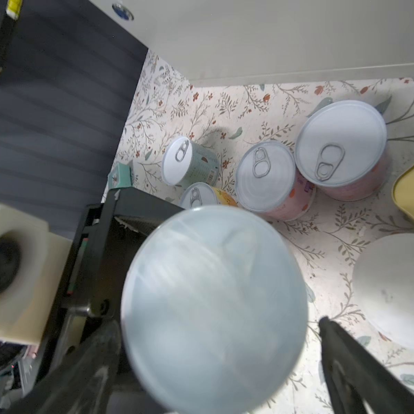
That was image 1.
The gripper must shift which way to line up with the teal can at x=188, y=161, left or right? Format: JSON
{"value": "left"}
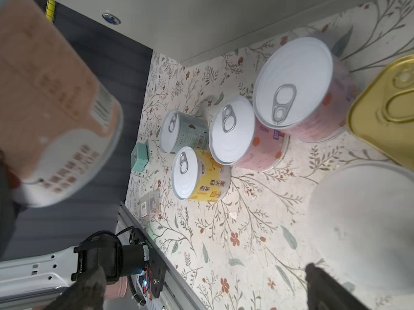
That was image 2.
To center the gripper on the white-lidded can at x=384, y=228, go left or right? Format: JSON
{"value": "right"}
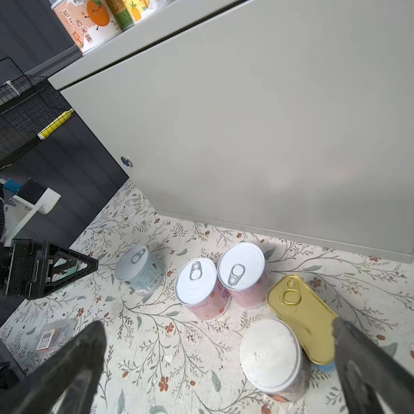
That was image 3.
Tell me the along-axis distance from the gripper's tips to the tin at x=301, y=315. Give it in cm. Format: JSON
{"value_cm": 13.2}
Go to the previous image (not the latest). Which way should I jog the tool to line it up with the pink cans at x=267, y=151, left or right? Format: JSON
{"value": "right"}
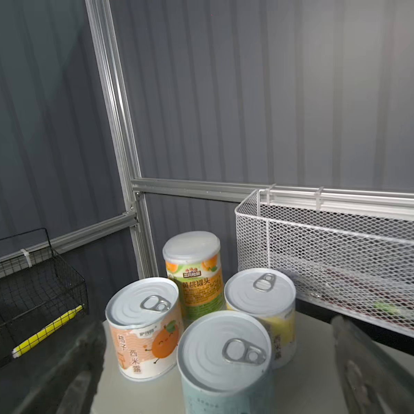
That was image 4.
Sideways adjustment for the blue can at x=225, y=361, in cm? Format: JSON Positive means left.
{"left_cm": -0.5}
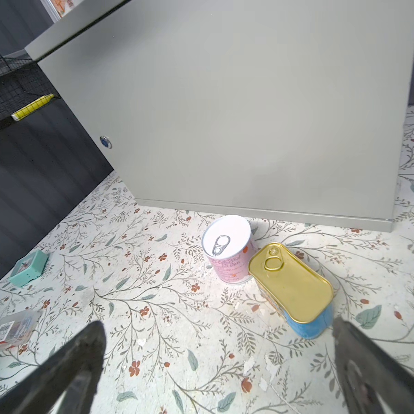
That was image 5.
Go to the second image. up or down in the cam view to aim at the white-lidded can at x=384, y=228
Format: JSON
{"value": "up"}
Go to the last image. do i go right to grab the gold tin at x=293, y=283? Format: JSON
{"value": true}
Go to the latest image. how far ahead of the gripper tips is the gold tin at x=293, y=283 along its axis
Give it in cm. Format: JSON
{"value_cm": 13.2}
